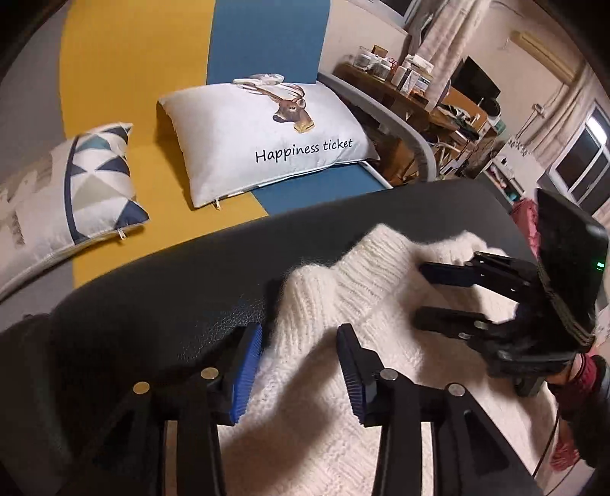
closest to cam between the surface at 280,434 and the surface at 418,226?
=> The surface at 280,434
Please report the distance between the lens and the surface at 207,215. In meters, please.
=> About 0.390 m
Give an estimate of the distance between the surface at 162,374 and the surface at 313,131. In meters, please.
=> About 0.524 m
how far is the surface at 207,215 from the surface at 418,226 in real life
In meters, please.
=> About 0.336 m
Compute the depth of the surface at 162,374 in camera coordinates. In meters, please.
=> About 0.102 m
